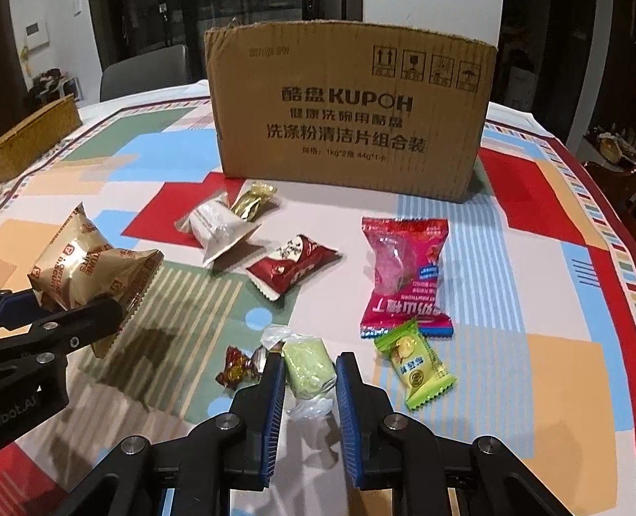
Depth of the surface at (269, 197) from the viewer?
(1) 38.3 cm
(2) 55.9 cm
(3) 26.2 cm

3

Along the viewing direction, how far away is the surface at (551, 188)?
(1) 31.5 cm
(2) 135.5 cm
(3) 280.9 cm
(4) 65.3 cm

1

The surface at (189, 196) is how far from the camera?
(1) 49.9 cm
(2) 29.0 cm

2

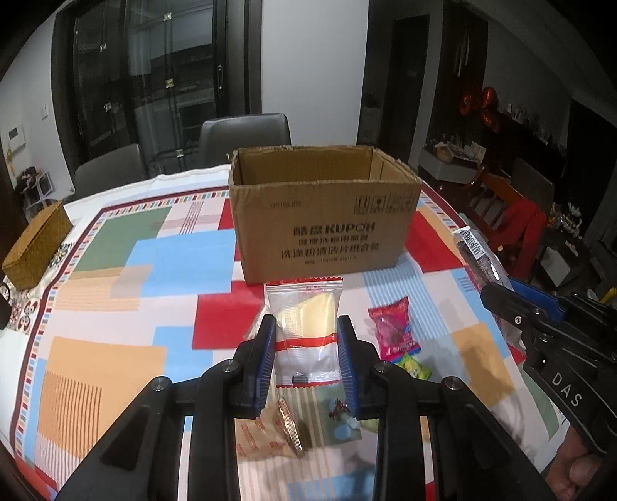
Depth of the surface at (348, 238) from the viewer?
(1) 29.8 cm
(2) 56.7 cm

1

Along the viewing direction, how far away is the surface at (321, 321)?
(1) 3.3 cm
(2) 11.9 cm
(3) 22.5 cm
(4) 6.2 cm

2

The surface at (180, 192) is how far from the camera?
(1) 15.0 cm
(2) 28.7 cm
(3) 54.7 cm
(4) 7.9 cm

3

